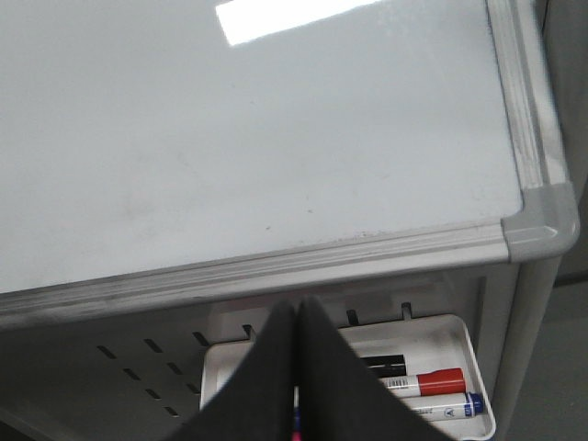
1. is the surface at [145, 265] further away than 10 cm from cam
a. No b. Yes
b. Yes
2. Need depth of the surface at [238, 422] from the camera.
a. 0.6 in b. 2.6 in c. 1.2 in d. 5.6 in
b. 2.6 in
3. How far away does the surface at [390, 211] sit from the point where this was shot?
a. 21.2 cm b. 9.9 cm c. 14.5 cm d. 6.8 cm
a. 21.2 cm
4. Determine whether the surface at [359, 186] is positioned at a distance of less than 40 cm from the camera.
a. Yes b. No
a. Yes
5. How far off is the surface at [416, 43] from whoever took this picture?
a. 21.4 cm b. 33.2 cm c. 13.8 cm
a. 21.4 cm
